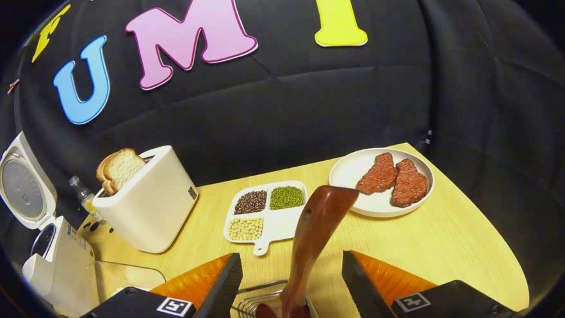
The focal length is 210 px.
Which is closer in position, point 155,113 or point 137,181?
point 137,181

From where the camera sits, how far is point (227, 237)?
326 mm

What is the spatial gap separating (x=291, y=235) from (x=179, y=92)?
1.622ft

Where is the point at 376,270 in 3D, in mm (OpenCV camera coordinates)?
(58, 78, 100)

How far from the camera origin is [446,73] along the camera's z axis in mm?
469

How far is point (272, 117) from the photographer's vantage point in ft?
1.829

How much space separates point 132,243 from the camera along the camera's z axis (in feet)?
1.021

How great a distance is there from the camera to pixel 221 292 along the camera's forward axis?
87 millimetres

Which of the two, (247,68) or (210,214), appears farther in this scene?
(247,68)

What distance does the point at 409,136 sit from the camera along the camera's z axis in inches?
25.55

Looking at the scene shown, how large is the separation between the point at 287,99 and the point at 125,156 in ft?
1.414

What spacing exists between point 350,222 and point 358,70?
47.3cm

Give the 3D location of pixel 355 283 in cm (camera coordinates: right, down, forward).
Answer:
(4.5, 8.9, 10.1)

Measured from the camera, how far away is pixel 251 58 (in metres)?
0.471

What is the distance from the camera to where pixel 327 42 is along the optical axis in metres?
0.466

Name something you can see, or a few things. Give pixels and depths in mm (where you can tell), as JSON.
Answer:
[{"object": "open rice cooker", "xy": [61, 272]}, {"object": "wooden spoon", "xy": [311, 243]}, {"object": "white divided tray", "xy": [268, 231], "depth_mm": 320}, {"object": "clear container", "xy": [125, 279]}, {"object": "toaster", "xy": [150, 206], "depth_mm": 318}, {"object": "white plate", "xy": [349, 176], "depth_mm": 410}]

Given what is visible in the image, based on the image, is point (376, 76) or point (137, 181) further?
point (376, 76)

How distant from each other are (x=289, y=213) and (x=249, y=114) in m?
0.332
